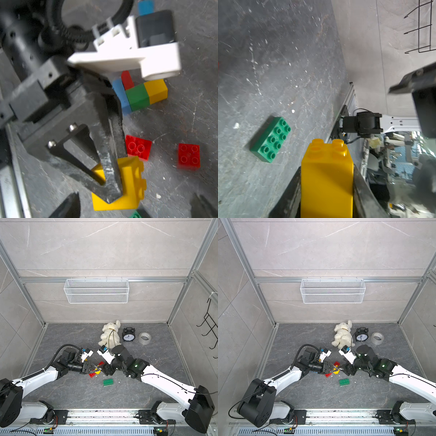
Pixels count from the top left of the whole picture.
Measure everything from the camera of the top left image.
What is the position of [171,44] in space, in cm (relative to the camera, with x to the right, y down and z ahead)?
(4.8, -4.6, 12.0)

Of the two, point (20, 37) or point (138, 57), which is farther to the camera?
point (20, 37)

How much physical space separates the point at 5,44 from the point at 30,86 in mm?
64

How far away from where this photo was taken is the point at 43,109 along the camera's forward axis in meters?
0.128

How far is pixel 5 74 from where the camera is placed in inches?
19.39

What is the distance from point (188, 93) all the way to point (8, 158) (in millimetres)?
379

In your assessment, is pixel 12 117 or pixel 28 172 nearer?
pixel 12 117

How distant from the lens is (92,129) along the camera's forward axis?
0.422 ft

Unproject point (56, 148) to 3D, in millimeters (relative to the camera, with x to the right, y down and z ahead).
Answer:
(-39, 29, 142)

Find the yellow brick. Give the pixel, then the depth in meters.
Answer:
[133,175], 0.136 meters

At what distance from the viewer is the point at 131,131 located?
323 mm

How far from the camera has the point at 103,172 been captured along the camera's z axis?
13.4cm

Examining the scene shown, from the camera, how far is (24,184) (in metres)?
0.344

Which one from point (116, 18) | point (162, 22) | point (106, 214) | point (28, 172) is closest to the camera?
point (162, 22)

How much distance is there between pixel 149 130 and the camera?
312mm

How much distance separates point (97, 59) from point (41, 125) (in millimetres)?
62

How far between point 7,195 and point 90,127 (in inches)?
12.02

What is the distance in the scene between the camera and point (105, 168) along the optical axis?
0.134 metres
